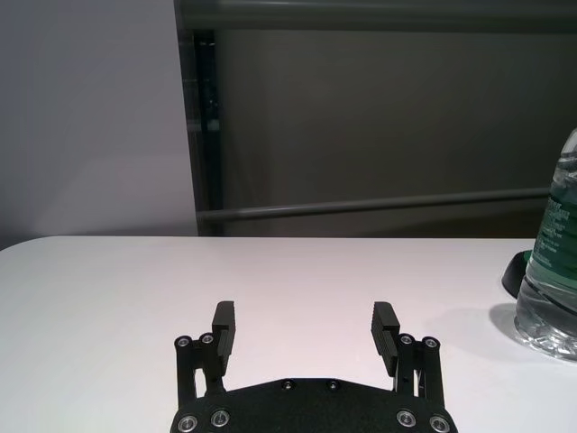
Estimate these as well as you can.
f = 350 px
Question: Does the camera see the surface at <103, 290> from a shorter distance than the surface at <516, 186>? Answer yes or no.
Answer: Yes

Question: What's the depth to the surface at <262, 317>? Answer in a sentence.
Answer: I'd estimate 32.9 centimeters.

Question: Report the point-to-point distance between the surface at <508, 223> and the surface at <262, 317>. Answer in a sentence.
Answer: I get 96.1 centimeters.

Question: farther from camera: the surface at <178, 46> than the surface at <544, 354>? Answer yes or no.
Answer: Yes

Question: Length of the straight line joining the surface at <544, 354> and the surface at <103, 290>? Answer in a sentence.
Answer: It's about 41.3 centimeters.

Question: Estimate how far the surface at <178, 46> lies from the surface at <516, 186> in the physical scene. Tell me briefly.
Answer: approx 96.8 centimeters

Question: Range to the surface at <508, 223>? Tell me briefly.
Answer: Roughly 101.7 centimeters from the viewpoint.

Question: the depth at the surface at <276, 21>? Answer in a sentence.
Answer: Its depth is about 58.2 centimeters.

